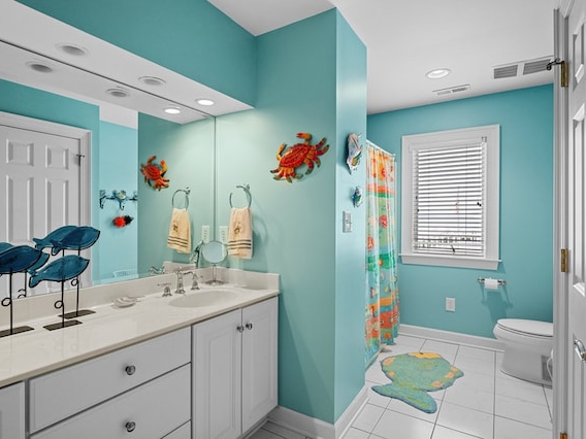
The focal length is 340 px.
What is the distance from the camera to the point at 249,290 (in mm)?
2192

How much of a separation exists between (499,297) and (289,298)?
2323 mm

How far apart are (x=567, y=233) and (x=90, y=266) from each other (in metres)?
2.20

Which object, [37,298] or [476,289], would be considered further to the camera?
[476,289]

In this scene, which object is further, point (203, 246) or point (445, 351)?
point (445, 351)

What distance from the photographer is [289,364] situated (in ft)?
6.98

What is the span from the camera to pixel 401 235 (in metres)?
3.80

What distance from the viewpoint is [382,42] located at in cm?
240

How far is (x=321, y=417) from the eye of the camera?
79.6 inches

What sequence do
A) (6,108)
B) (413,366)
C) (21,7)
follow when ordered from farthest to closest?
(413,366)
(6,108)
(21,7)

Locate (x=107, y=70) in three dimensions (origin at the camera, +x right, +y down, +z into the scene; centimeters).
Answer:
(-92, -74, 168)

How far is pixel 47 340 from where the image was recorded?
1224mm

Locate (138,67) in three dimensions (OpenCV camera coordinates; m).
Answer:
(-0.76, -0.75, 1.68)

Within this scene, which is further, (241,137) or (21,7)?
(241,137)

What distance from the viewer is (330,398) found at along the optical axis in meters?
1.99

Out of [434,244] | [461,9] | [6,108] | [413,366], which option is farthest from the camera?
[434,244]

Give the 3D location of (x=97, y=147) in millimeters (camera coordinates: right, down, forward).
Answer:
(-1001, -367, 1732)

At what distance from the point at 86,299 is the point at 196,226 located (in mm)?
877

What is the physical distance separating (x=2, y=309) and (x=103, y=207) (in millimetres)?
627

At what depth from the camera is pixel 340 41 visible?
2.05m

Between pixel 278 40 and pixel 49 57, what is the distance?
1.28 metres

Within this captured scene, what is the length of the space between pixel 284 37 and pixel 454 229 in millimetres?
2527

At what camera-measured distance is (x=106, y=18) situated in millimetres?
1436
